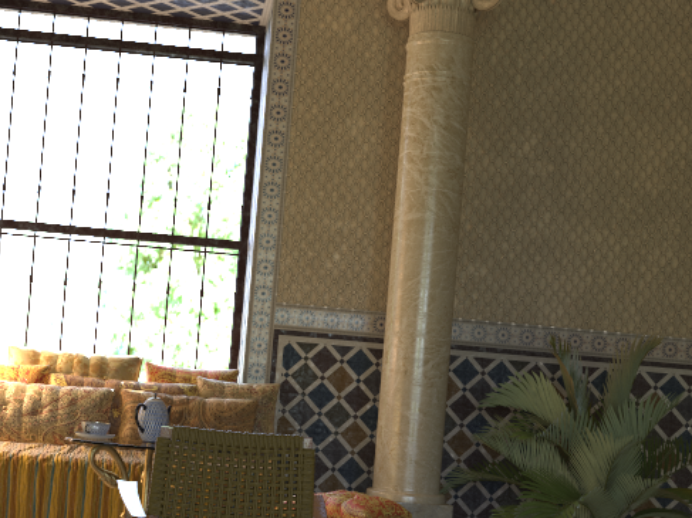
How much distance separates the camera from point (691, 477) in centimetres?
1181

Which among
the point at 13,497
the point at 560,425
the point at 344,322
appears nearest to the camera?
the point at 13,497

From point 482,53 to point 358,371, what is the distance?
3.17 metres

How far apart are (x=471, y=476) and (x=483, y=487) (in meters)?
0.88

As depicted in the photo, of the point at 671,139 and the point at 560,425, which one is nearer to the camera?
the point at 560,425

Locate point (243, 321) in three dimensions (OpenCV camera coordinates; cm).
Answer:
(-97, 60, 1191)

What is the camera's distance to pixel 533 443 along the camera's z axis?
1019 cm

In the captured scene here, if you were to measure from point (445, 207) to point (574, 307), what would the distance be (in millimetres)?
1864

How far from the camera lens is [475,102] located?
1186 centimetres

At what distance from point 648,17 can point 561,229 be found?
7.13 ft

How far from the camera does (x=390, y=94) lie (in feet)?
38.6

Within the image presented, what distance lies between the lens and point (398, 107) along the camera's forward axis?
462 inches

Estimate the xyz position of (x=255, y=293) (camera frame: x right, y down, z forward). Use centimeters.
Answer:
(-83, 31, 1140)

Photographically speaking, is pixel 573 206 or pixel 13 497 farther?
pixel 573 206

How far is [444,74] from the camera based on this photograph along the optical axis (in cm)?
1088

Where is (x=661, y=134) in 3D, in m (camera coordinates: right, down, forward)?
(2.95, -1.16, 12.08)

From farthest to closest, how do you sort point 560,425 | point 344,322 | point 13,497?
point 344,322 > point 560,425 > point 13,497

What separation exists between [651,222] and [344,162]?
2945 millimetres

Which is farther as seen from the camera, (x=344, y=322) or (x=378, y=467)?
(x=344, y=322)

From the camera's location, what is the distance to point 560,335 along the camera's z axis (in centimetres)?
1176

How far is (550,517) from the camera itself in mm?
9278

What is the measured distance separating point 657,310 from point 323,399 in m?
3.26

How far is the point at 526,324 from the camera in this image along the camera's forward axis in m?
11.7
